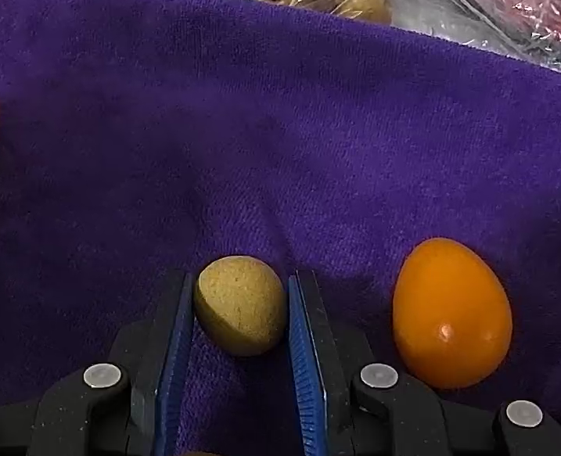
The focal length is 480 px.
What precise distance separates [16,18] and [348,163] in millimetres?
164

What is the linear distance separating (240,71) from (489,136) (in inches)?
3.77

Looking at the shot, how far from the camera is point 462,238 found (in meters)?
0.150

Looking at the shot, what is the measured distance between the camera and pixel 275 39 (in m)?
0.168

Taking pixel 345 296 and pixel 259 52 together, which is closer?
pixel 345 296

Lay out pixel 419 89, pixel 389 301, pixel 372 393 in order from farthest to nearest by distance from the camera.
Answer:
pixel 419 89 → pixel 389 301 → pixel 372 393

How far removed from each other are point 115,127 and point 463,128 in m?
0.130

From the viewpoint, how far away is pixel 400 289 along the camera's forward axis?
0.126 meters

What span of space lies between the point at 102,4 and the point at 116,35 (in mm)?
15

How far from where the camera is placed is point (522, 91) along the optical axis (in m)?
0.149

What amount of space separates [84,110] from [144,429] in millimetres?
146

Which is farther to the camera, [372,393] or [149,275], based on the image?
[149,275]

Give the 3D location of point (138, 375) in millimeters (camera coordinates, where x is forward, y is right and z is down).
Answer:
(82, -25, 27)

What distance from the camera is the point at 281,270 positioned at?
14.4 centimetres

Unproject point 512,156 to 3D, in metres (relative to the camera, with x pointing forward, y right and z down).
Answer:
(0.153, 0.081, -0.022)

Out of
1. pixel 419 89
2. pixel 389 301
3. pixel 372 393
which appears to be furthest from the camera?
pixel 419 89

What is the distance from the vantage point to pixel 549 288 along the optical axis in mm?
134

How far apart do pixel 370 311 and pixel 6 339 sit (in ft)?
0.365

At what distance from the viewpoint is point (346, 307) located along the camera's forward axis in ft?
0.458

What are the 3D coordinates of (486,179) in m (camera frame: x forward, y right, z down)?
(0.156, 0.071, -0.015)

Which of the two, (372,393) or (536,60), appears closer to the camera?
(372,393)

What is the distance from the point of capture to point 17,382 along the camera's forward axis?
0.407ft

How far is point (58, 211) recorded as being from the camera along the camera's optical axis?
15.5 cm
